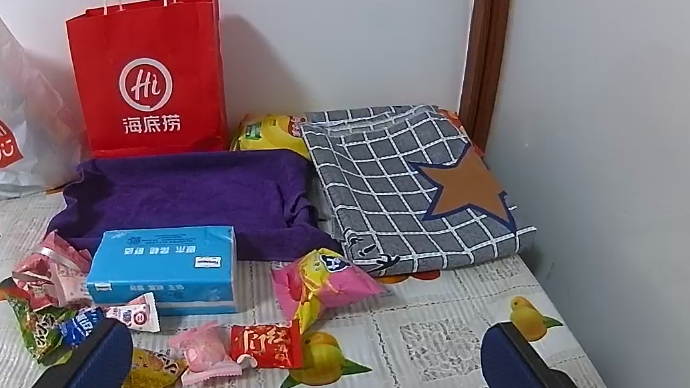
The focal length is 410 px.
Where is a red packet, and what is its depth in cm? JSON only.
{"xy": [274, 346], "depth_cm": 36.2}
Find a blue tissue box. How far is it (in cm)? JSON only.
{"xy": [185, 264], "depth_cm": 39.2}
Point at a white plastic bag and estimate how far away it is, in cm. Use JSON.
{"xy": [4, 125], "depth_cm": 49.7}
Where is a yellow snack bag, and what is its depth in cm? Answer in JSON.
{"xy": [271, 132], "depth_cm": 66.5}
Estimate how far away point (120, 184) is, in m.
0.603
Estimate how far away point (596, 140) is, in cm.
46.7
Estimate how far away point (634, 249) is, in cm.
41.0
